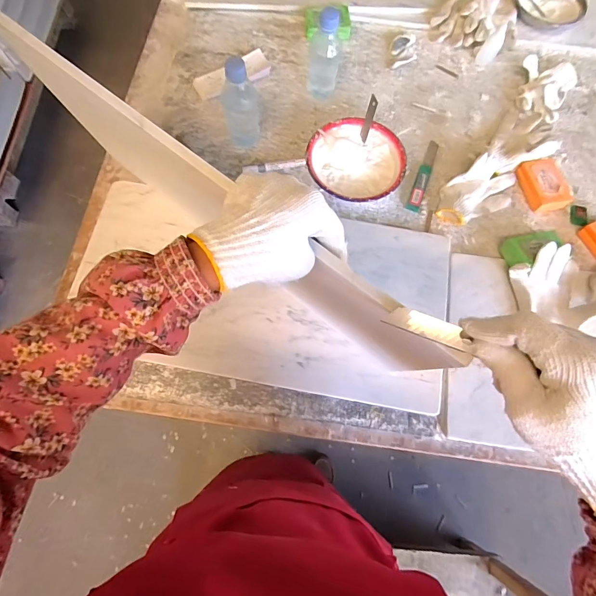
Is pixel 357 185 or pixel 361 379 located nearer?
pixel 361 379

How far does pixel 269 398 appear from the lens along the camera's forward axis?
57.3cm

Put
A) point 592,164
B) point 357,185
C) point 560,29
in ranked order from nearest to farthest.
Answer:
point 357,185, point 592,164, point 560,29

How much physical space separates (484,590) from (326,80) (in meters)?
1.365

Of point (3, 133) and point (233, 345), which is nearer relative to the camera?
point (233, 345)

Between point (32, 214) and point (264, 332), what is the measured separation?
1482mm

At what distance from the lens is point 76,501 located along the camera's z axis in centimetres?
127.0

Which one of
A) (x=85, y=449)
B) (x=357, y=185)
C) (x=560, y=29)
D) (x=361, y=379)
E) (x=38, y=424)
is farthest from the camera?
(x=85, y=449)

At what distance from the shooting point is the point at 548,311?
0.618m

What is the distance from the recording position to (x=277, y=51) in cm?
79.9

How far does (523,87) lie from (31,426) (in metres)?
0.979

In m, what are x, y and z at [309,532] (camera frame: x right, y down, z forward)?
(0.012, 0.257, 0.408)

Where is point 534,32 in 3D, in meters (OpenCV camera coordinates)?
(0.522, -0.589, 0.824)

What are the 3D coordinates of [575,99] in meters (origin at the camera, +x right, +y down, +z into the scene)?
(0.587, -0.420, 0.790)

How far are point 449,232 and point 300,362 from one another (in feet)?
1.180

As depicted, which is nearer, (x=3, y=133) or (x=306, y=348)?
(x=306, y=348)

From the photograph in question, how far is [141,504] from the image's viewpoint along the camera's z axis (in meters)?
1.264

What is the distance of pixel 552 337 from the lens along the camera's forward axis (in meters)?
0.230

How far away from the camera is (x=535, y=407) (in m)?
0.238

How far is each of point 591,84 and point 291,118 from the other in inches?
26.22

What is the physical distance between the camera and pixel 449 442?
0.570 m

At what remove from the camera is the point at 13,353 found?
0.754 feet

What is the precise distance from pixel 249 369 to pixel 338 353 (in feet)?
0.468
